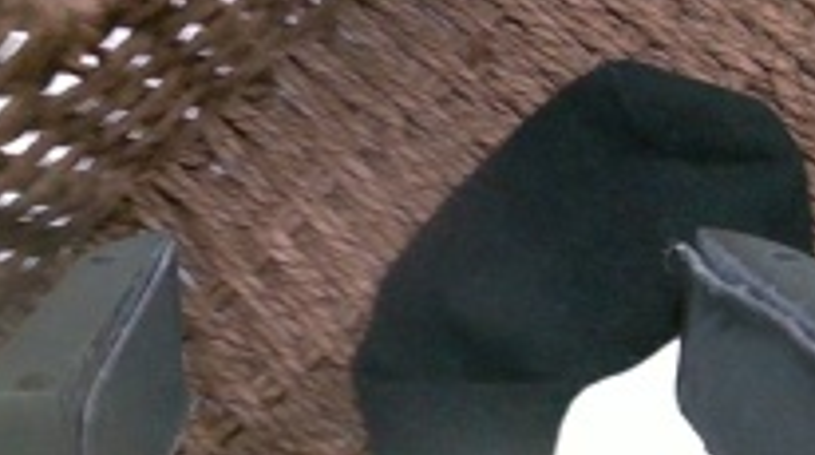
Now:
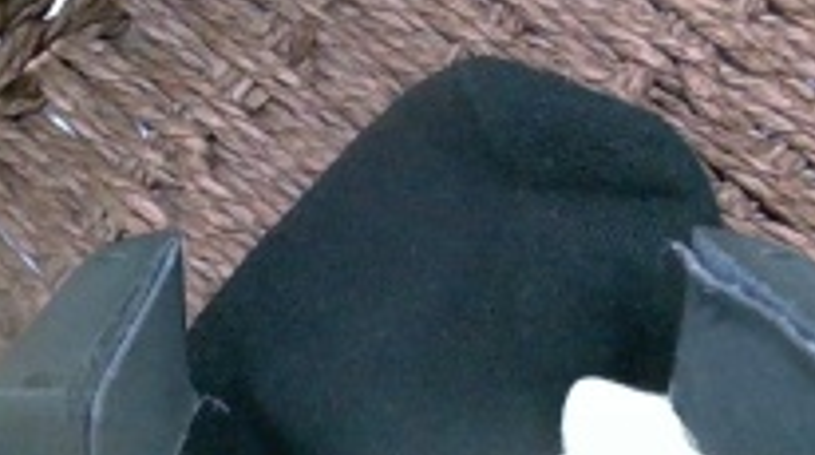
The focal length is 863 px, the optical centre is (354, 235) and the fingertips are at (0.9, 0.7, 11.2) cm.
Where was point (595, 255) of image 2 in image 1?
[708, 208]
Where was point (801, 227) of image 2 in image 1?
out of view
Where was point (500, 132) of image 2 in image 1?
[638, 113]
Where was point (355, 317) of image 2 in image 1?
[501, 267]
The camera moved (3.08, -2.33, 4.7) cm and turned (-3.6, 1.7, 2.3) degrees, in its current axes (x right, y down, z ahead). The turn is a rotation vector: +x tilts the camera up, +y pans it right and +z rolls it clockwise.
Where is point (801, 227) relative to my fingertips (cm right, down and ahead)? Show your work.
In image 1: out of view, so can't triangulate
Estimated depth ≈ 14.0 cm
Right of the camera = (x − centre x) × depth ÷ focal length = (801 − 354) × 14.0 ÷ 863 = 7.3 cm
Down from the camera = (y − centre y) × depth ÷ focal length = (227 − 235) × 14.0 ÷ 863 = -0.1 cm
Offset = (right, down, depth) − fingertips = (7.3, -0.1, 14.0) − (0.9, 0.7, 11.2) = (6.4, -0.8, 2.8) cm
Would closing now pinch that exact spot? no
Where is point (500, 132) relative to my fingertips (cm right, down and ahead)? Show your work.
In image 1: (638, 113)
Lens distortion: small
Without the rotation = (638, 113) rotated by (3.6, -1.7, -2.3) degrees = (607, 48)
Parallax in x = 607 − 500 = 107 px
Pixels from centre = 607 − 354 = 253 px
Depth = (focal length × move right − pixels from centre × move ahead) ÷ parallax = (863 × 3.08 − 253 × 4.7) ÷ 107 = (2658.04 − 1189.1) ÷ 107 = 1468.94 ÷ 107 = 13.7 cm
Right of the camera = (x − centre x) × depth ÷ focal length = (500 − 354) × 13.7 ÷ 863 = 2.3 cm
Down from the camera = (y − centre y) × depth ÷ focal length = (132 − 235) × 13.7 ÷ 863 = -1.6 cm
Offset = (right, down, depth) − fingertips = (2.3, -1.6, 13.7) − (0.9, 0.7, 11.2) = (1.4, -2.3, 2.5) cm
Would closing now pinch that exact spot? no
